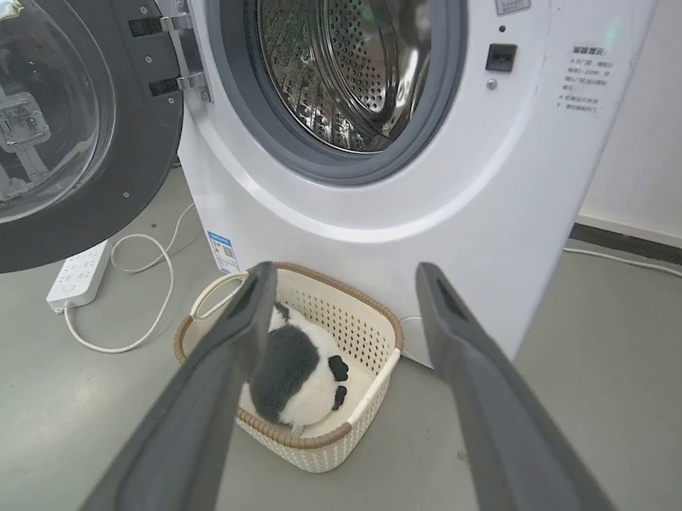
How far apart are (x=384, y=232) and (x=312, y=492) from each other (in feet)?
1.208

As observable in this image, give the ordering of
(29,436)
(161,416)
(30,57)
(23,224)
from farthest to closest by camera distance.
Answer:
(29,436) > (23,224) > (30,57) > (161,416)

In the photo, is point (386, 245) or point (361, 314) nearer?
point (386, 245)

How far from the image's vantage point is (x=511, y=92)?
1.001 feet

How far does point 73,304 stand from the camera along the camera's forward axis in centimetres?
76.4

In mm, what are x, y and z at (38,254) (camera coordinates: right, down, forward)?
(-420, -1, 463)

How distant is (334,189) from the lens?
1.596 ft

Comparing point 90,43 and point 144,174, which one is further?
point 144,174

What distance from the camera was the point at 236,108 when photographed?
1.643 feet

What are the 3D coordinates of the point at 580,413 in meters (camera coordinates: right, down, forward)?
(0.370, 0.244, 0.531)

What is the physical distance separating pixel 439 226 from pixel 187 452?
37.7cm

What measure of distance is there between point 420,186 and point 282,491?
0.445 meters

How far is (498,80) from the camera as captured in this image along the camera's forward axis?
0.307 meters

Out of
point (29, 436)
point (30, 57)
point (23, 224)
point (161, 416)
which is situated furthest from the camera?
point (29, 436)

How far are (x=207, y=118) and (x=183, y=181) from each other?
0.783 meters

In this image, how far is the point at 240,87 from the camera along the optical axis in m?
0.482

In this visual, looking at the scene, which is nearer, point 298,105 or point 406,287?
point 406,287

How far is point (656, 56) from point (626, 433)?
63.6 cm

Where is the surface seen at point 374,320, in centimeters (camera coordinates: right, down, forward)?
(5.1, 9.9, 53.1)

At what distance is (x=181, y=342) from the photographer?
0.485m

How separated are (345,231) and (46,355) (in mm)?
660

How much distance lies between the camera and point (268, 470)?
49.3 cm

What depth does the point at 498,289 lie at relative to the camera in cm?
40.8
